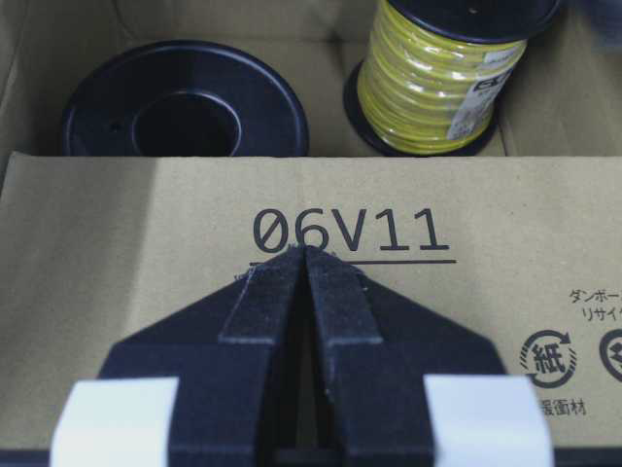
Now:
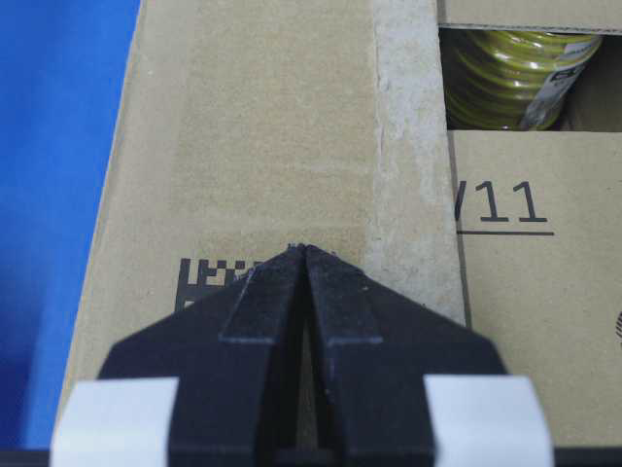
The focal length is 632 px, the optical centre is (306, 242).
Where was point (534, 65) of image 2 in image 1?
[455, 75]
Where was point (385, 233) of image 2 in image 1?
hidden
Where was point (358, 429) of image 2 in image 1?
on the gripper
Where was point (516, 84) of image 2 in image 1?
[439, 94]
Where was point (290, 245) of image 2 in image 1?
moved
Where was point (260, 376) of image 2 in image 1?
on the gripper
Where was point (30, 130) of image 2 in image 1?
out of view
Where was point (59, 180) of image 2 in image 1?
out of view
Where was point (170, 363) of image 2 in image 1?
on the gripper
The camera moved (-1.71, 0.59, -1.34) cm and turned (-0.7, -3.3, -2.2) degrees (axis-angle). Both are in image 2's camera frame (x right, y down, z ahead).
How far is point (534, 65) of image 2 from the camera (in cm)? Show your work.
Match in image 1: (455, 75)
Lens distortion: small
Without the rotation = (455, 75) rotated by (0.7, 3.3, 2.2) degrees = (501, 71)
Parallax in x = 501 - 534 = -33 px
Pixels from centre = 501 - 306 = 195 px
Depth = (focal length × move right - pixels from centre × move ahead) / parallax = (632 × (-1.71) - 195 × (-1.34)) / (-33) = (-1080.72 - (-261.3)) / (-33) = -819.42 / (-33) = 24.8 cm
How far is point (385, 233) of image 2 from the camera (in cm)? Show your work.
Match in image 1: hidden, so can't triangulate
Depth ≈ 18.1 cm
